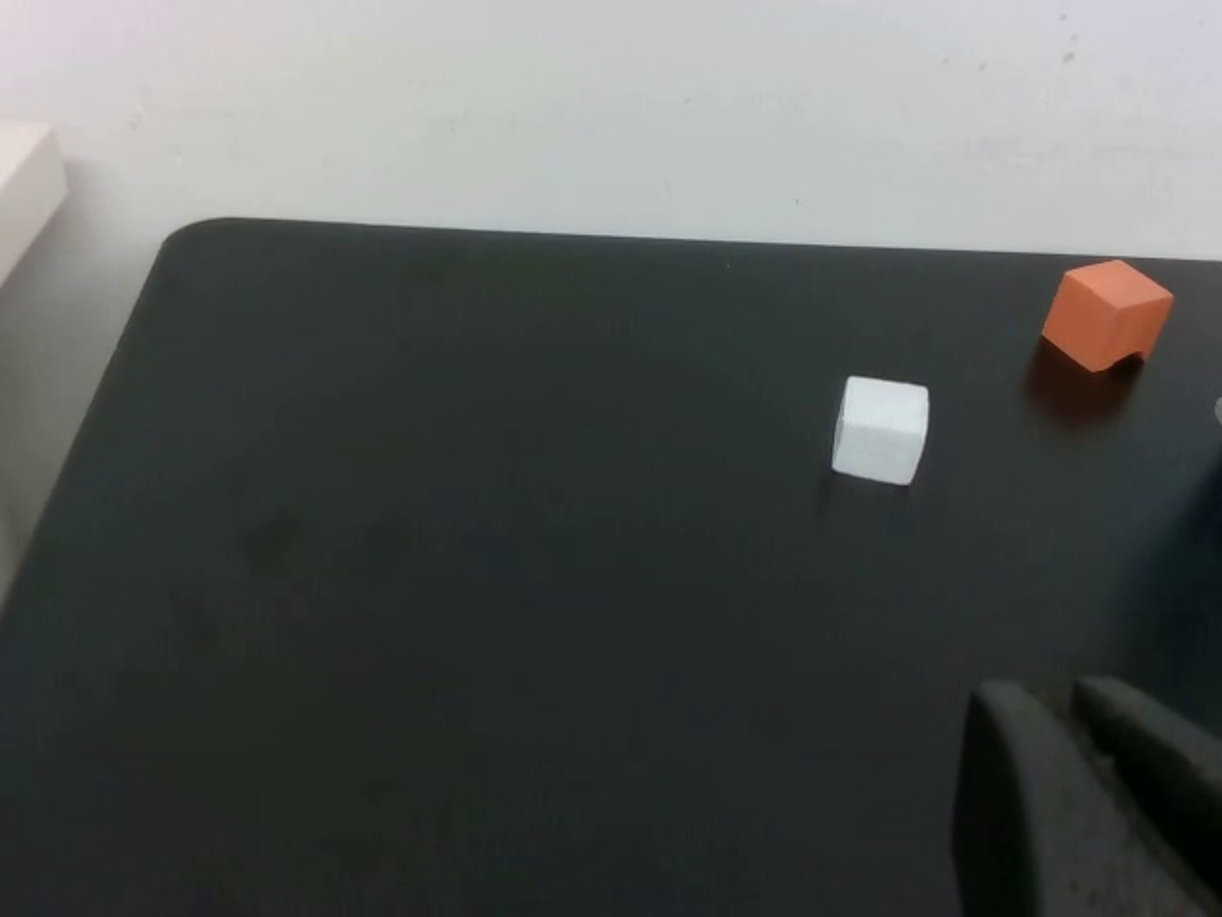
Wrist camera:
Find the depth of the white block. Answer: 18.2 inches
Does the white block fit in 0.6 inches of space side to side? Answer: no
